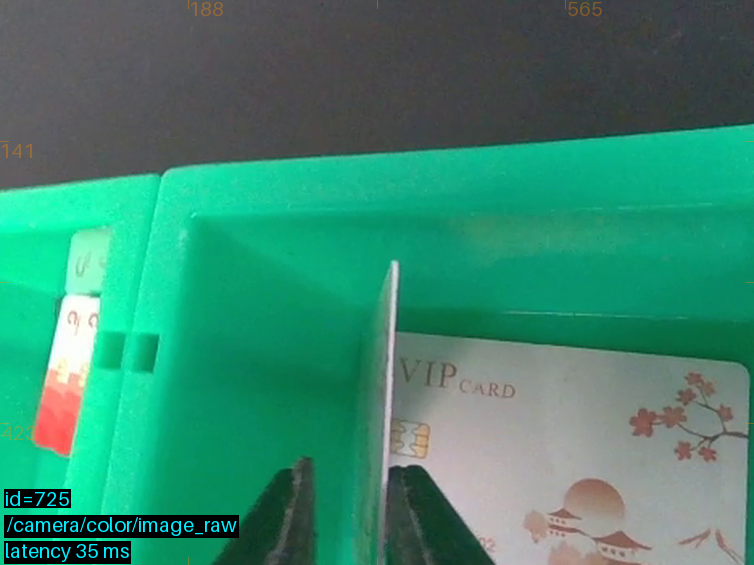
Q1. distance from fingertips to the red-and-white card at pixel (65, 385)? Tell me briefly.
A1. About 15.3 cm straight-line.

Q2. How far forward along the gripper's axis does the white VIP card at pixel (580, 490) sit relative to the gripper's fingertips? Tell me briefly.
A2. 3.7 cm or so.

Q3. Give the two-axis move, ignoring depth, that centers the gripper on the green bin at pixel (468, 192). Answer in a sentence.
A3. Adjust 1.7 cm to the right and 4.3 cm up.

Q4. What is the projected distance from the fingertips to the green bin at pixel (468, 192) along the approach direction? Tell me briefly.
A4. 1.7 cm from the fingertips.

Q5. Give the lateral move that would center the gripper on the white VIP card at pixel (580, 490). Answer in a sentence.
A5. I'd say 5.3 cm to the right.

